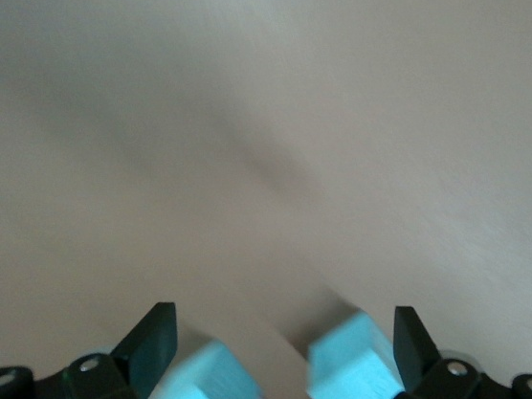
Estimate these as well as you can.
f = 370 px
Compared with the fingertips, the light blue block near (354, 376) sits off to the side by 42 millimetres to the right.
Measured along the approach axis, the fingertips are short of the light blue block near (354, 376) by 91 millimetres.
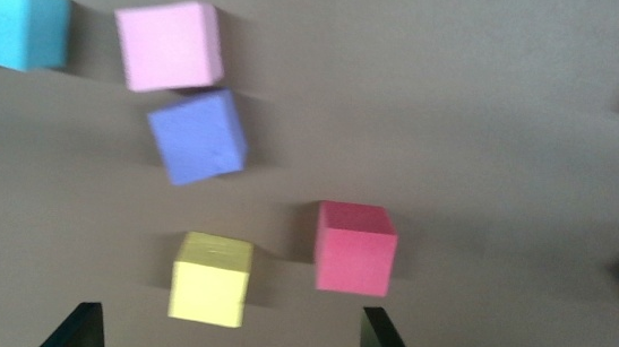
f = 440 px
Compared with the fingertips, the pink block near (170, 42) sits off to the side by 57 millimetres to the left.
Measured along the approach axis, the fingertips are short of the pink block near (170, 42) by 174 millimetres.
